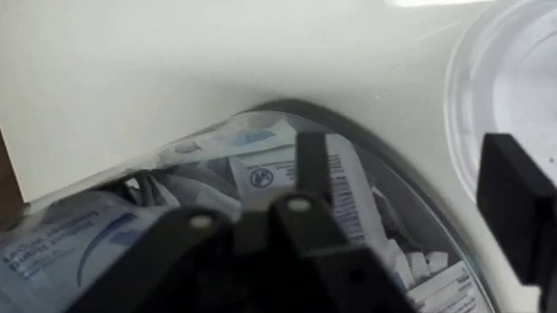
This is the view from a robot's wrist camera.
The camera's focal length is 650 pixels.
distance camera to the spot at pixel <135, 17> (inches): 15.5
the spot at pixel <353, 129> depth value (inches): 11.2
the spot at pixel <310, 36> z-depth (inches): 11.2
real distance the spot at pixel <132, 31> to the spot at pixel <274, 106> (inches): 5.3
camera depth of the spot at pixel <91, 134> (inches): 20.3
the spot at pixel <132, 31>-the spot at pixel <274, 106> closer to camera: spot at pixel <274, 106>
measured depth of the spot at pixel <515, 180> (inches): 5.6
